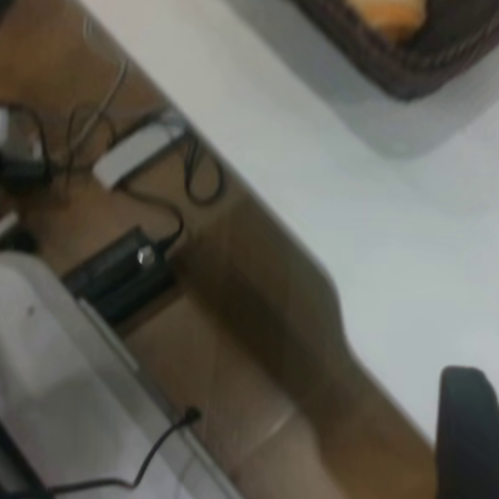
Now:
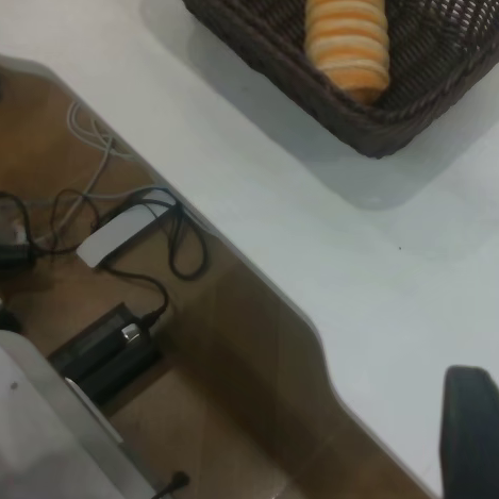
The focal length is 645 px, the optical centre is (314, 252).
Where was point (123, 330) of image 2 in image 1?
[139, 253]
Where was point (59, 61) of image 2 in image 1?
out of view
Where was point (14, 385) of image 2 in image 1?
[31, 310]
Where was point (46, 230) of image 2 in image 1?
[62, 146]
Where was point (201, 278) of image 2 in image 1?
[217, 204]
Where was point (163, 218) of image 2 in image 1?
[179, 140]
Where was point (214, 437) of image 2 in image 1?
[226, 361]
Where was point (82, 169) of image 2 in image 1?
[98, 85]
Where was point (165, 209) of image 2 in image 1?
[181, 130]
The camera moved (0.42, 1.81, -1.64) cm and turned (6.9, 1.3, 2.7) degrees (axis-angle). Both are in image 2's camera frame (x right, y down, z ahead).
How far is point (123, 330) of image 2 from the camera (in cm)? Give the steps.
Match in image 1: (139, 253)
Lens distortion: small
Without the rotation = (139, 253) rotated by (-6.9, -1.3, -2.7) degrees = (124, 340)
Parallax in y = 340 − 330 = 10 px
Pixels from centre = 340 − 252 = 88 px
Depth = (focal length × move down − pixels from centre × move ahead) ÷ parallax = (645 × 1.81 − 88 × (-1.64)) ÷ 10 = (1167.45 − (-144.32)) ÷ 10 = 1311.77 ÷ 10 = 131.2 cm
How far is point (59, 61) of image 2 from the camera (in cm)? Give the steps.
Match in image 1: out of view, so can't triangulate
Depth by eye ≈ 54.3 cm
